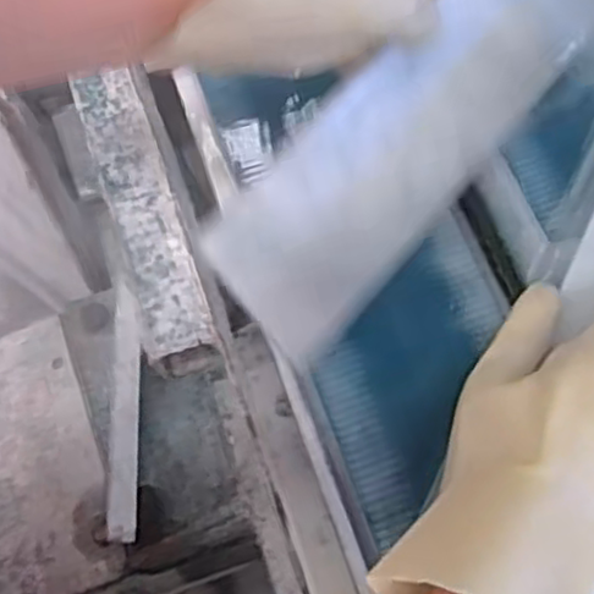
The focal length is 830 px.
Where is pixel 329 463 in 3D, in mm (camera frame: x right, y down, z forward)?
(17, 88, 457)

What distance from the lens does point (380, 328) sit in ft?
1.541

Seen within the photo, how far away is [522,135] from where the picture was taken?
508 mm

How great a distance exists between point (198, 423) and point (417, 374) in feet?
1.246

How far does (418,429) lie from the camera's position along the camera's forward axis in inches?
18.41

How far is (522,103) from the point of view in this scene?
1.554 ft

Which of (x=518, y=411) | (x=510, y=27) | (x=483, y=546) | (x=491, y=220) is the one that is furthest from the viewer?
(x=491, y=220)

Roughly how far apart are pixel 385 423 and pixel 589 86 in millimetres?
246

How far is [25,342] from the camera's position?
85.3 cm

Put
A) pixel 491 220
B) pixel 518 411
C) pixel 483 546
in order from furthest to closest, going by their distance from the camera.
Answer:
pixel 491 220 → pixel 518 411 → pixel 483 546

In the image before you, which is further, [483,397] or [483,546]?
[483,397]

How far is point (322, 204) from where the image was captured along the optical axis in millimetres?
401

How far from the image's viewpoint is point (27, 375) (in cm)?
84.7

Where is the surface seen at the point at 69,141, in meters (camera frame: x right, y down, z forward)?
(-0.251, -0.171, 0.884)

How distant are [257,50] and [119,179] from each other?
0.624 ft

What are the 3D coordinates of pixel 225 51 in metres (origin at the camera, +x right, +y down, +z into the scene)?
(-0.030, -0.103, 0.338)

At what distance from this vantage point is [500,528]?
11.38 inches

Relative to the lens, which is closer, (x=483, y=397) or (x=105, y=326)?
(x=483, y=397)

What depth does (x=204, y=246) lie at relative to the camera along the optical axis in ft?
1.238

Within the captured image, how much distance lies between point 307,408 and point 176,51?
0.213m

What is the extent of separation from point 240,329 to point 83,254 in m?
0.273
